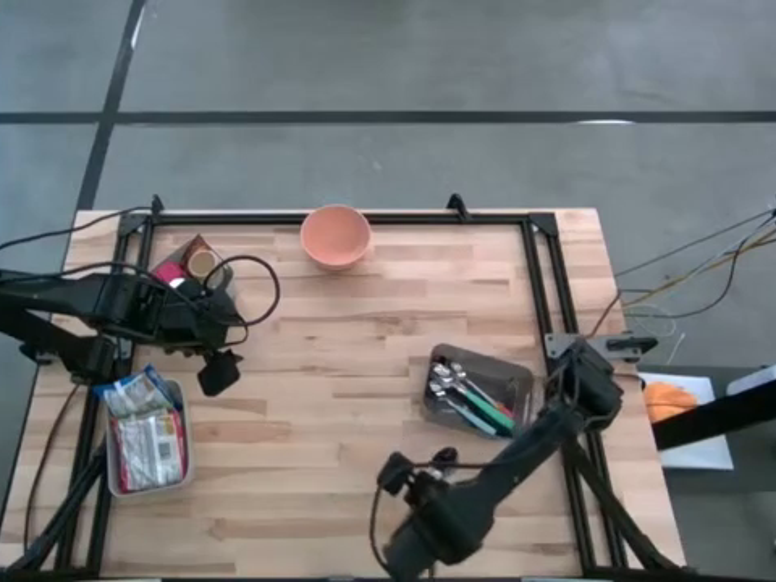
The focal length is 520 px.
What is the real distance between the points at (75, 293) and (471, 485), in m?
0.545
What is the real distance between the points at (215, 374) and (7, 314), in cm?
32.4
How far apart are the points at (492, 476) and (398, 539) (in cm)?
16.5
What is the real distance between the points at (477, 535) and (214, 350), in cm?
43.9
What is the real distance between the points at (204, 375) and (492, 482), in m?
0.420
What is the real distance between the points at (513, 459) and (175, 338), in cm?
44.9
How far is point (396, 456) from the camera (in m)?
0.804
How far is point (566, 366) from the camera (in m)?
0.676
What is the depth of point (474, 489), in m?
0.630
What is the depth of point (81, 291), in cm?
64.1
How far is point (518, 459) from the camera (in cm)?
62.6
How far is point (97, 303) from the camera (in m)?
0.632
